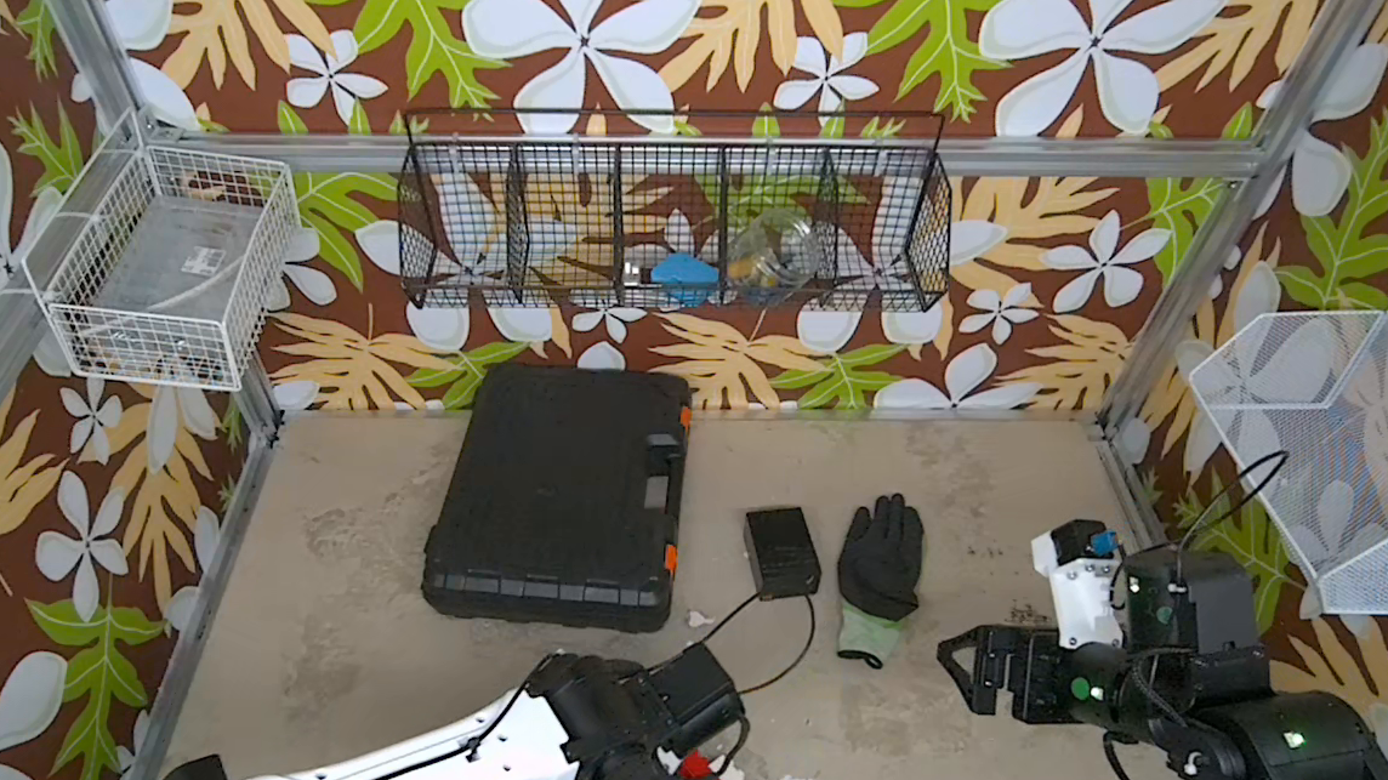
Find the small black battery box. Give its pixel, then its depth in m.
(785, 565), 1.013 m
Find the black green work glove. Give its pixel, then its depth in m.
(880, 564), 1.059 m
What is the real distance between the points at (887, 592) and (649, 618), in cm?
28.0
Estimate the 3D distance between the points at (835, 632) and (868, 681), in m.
0.064
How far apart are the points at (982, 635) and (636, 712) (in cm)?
26.8
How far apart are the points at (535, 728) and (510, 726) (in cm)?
1.5
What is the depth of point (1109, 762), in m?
0.613
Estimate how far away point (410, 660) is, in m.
0.993
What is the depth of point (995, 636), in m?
0.638
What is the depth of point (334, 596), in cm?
105.0
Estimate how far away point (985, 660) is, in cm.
64.0
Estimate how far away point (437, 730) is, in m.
0.508
